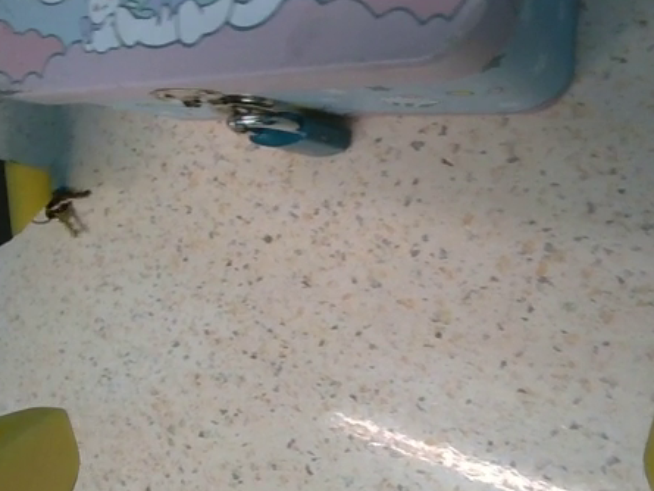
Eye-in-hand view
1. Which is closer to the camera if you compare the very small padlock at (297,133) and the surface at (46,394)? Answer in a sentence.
In this photo, of the very small padlock at (297,133) and the surface at (46,394), the one closer to the camera is the very small padlock at (297,133).
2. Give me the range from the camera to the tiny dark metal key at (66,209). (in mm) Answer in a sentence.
Looking through the camera, the tiny dark metal key at (66,209) is about 302 mm away.
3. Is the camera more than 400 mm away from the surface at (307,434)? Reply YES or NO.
NO.
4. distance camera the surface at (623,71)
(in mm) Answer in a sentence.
The estimated depth of the surface at (623,71) from the camera is 148 mm.
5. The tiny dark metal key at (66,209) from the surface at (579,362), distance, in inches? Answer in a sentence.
distance from the tiny dark metal key at (66,209) to the surface at (579,362) is roughly 10.1 in
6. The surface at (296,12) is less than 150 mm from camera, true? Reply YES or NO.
YES.
